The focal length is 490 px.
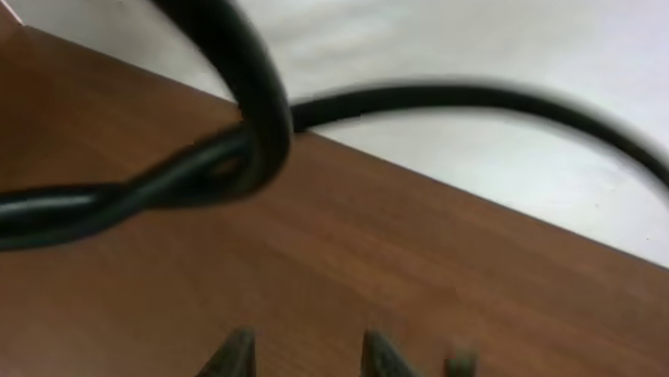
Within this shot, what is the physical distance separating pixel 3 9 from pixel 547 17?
0.925 metres

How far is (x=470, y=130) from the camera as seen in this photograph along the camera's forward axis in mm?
433

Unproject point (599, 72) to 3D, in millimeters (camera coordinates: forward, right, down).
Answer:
(318, 171, -75)

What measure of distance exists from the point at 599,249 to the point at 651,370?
0.347 ft

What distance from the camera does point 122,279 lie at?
52.0cm

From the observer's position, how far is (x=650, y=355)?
0.402 m

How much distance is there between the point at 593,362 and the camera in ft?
1.331

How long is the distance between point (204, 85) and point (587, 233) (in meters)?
0.490

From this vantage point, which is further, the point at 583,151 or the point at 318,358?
the point at 318,358

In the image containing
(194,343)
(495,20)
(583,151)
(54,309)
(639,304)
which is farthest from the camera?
(54,309)

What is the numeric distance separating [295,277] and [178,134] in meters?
0.272

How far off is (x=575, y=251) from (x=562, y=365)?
10.7 centimetres

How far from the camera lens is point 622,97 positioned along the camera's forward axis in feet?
1.067

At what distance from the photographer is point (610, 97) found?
1.083ft

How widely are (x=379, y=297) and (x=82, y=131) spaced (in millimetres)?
484

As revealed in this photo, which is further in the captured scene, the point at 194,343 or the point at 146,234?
the point at 146,234

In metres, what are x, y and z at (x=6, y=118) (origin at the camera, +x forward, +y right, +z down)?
(0.714, -0.507, -0.108)

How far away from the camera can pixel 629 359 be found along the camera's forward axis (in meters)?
0.403

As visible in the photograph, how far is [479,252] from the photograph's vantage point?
473 millimetres

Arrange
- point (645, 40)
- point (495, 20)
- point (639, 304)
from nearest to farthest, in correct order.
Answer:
1. point (645, 40)
2. point (495, 20)
3. point (639, 304)

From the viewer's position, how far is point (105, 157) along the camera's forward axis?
0.629 meters

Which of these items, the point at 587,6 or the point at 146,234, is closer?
the point at 587,6

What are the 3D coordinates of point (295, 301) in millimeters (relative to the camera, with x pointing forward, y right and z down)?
(475, -38, 110)
